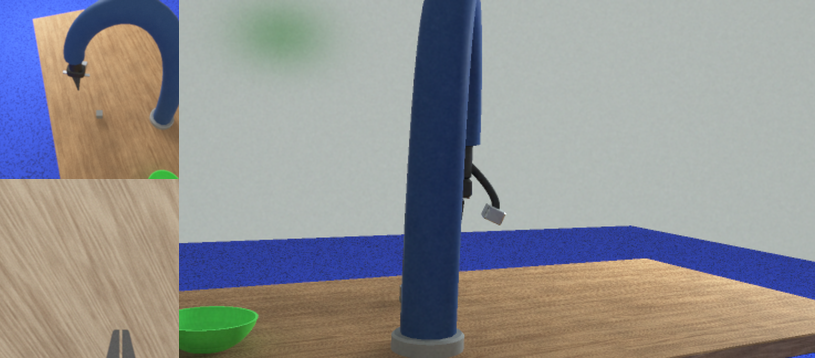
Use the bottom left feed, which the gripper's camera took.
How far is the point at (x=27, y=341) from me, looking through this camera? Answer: 0.152 m or so.
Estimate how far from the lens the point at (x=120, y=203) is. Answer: 0.115 m.
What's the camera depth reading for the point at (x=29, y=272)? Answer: Roughly 0.135 m.
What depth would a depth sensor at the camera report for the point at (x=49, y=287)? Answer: It's about 0.137 m away.
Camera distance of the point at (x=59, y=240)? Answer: That's 0.126 m.
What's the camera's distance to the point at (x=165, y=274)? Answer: I'd estimate 0.126 m.
